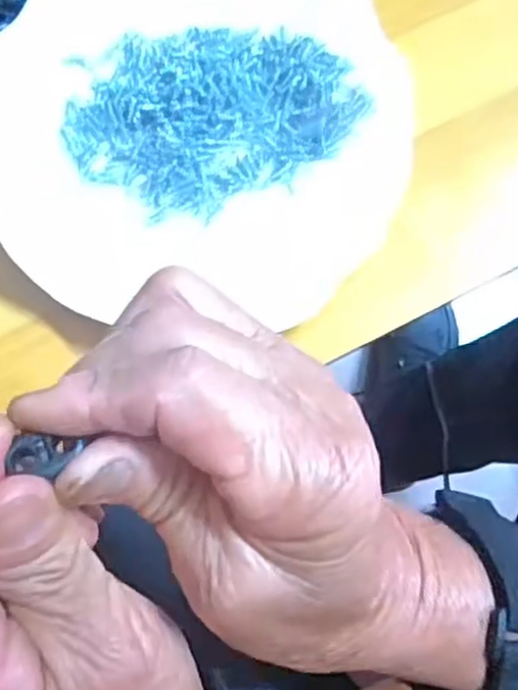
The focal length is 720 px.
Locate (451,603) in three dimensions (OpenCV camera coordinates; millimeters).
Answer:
(54, 73, 206)

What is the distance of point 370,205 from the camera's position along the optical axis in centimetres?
31.0

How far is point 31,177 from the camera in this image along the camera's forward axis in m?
0.31

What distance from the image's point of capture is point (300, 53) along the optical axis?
326 millimetres

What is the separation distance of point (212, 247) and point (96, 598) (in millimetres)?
176

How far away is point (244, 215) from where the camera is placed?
32.0 cm

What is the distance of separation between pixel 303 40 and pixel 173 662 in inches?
10.34

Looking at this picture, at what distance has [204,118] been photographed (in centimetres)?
32.1

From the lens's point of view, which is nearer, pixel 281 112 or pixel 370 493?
pixel 370 493

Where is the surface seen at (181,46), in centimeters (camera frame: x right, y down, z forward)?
(-3.6, -13.7, 33.2)

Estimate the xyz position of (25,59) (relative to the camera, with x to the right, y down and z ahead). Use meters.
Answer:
(-0.104, -0.126, 0.319)

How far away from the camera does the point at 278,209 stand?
1.047ft

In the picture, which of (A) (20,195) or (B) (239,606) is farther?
(A) (20,195)

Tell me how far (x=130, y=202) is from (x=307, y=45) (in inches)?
4.17

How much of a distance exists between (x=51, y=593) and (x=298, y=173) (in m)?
0.21

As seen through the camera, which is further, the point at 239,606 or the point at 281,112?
the point at 281,112

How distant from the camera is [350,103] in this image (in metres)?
0.32

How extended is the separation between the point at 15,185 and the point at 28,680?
0.708ft

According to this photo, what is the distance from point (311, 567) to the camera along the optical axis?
16.4 cm

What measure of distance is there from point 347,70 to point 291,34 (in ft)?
0.11

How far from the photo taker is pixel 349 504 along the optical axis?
0.514ft
